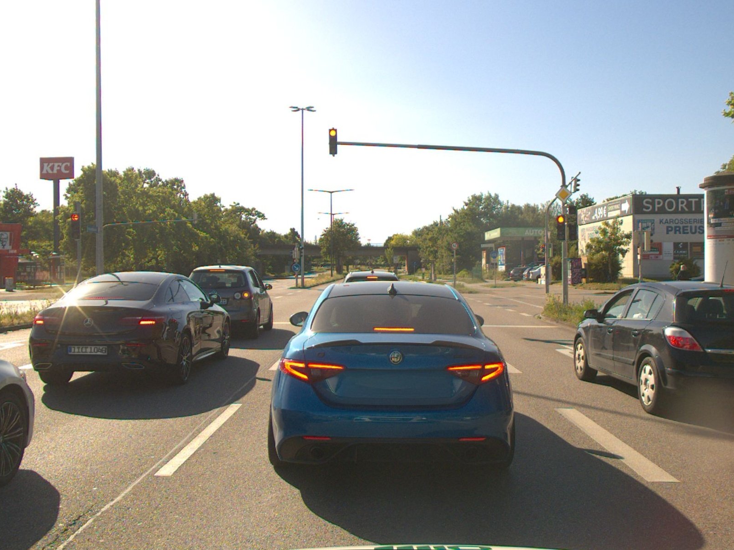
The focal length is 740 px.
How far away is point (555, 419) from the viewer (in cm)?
772

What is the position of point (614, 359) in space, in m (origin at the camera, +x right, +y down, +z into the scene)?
(3.24, 1.05, 9.60)

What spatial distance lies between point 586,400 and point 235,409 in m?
4.21

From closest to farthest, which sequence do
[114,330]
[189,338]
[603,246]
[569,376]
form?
1. [114,330]
2. [189,338]
3. [569,376]
4. [603,246]

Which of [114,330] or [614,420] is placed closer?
[614,420]

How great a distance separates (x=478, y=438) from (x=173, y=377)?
5.82 metres

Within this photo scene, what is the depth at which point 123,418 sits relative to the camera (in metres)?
7.75

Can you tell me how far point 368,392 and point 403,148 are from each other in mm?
20663

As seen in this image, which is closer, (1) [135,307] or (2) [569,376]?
(1) [135,307]

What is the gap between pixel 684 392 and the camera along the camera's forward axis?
769 cm

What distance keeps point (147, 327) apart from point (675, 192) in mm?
53316

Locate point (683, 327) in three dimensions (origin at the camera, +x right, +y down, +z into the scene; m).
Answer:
(3.38, 0.53, 7.79)

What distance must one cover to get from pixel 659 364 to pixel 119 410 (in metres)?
6.00

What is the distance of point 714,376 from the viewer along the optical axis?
7475mm

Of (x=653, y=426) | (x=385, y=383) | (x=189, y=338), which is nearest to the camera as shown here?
(x=385, y=383)

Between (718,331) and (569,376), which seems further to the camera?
(569,376)

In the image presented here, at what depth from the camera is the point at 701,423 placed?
7.68m

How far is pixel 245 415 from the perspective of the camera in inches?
312

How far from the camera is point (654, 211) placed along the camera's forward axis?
55.2 m

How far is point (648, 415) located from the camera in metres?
8.01

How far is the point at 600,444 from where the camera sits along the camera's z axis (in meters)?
6.59

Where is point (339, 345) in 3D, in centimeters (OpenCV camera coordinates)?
(-19, 46, 508)

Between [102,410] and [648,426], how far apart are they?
580cm
